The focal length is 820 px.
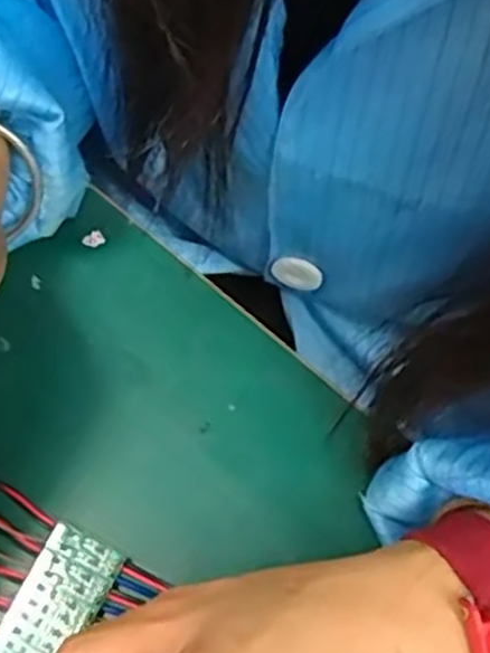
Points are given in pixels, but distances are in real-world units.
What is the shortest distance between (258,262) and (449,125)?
12.2cm

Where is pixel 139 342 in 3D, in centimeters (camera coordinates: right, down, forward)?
(-4.0, 0.6, 30.4)

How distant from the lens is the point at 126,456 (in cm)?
29.2

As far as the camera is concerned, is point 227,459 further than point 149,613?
Yes

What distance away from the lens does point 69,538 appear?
0.879 ft

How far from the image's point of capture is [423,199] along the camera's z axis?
0.809ft

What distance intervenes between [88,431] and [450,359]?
0.416 feet

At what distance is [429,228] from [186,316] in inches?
3.76

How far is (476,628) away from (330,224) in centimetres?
12.9

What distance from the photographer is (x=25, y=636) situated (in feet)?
0.837

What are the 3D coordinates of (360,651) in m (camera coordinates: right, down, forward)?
(0.029, 0.082, 0.213)

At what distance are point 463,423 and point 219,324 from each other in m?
0.091

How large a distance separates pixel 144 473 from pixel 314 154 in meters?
0.126

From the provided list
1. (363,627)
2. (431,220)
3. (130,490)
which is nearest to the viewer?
(363,627)

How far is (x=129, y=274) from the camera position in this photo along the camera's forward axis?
31.8 cm

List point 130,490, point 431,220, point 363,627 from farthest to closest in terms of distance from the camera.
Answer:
point 130,490, point 431,220, point 363,627

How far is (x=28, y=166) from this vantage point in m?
0.286

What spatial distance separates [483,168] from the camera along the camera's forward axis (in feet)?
0.761

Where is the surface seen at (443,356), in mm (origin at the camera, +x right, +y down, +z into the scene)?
(64, 10, 277)

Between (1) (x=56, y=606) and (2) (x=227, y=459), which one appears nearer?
(1) (x=56, y=606)

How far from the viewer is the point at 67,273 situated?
31.8 cm

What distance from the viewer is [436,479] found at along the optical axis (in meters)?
0.244

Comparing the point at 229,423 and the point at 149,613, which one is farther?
the point at 229,423
